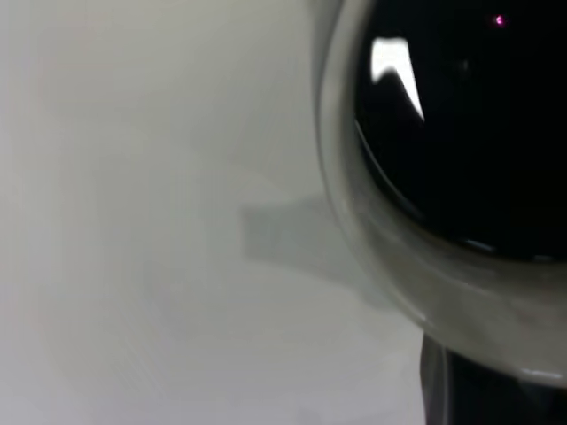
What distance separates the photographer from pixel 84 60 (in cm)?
19.2

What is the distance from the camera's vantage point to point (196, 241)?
21.8 cm

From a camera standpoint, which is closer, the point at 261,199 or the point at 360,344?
the point at 261,199

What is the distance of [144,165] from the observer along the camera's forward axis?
207 millimetres

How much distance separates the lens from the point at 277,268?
0.216 metres

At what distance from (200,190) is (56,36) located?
7.3 cm

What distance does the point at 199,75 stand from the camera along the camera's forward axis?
0.186m

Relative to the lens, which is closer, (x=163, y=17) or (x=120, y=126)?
(x=163, y=17)

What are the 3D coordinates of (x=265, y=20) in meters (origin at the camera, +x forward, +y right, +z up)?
(0.173, -0.008, 0.063)

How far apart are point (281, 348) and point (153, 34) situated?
13.5cm

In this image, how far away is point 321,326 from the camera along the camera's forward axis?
0.738 feet

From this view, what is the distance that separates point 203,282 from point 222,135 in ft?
0.217

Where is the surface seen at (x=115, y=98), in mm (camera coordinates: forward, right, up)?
(196, -63, 43)

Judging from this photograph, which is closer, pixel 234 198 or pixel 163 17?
pixel 163 17

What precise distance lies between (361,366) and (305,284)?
0.045m

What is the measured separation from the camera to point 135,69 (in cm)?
19.0

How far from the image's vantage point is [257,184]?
20.0 cm

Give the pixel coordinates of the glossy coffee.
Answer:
(470,125)
